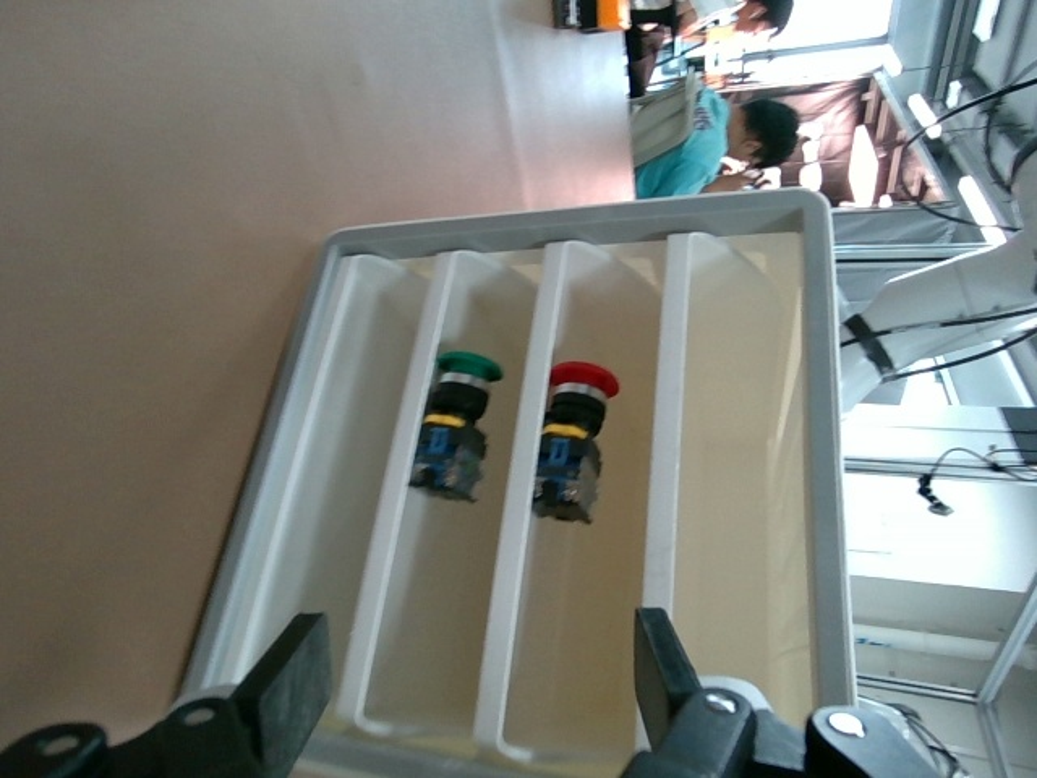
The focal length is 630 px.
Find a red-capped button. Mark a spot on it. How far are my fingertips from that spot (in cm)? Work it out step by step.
Where the fingertips would meet: pixel (484, 633), depth ~ 16.4 cm
Red-capped button: pixel (567, 446), depth ~ 30.1 cm
Forward = object depth - fingertip depth = 30.1 - 16.4 = 13.7 cm
Right of the fingertips ~ 3.2 cm
Down from the fingertips ~ -3.8 cm
Distance = sqrt(forward**2 + right**2 + down**2) = sqrt(13.7**2 + 3.2**2 + (-3.8)**2) = 14.6 cm
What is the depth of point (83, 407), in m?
0.249
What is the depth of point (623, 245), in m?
0.335
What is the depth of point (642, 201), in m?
0.323
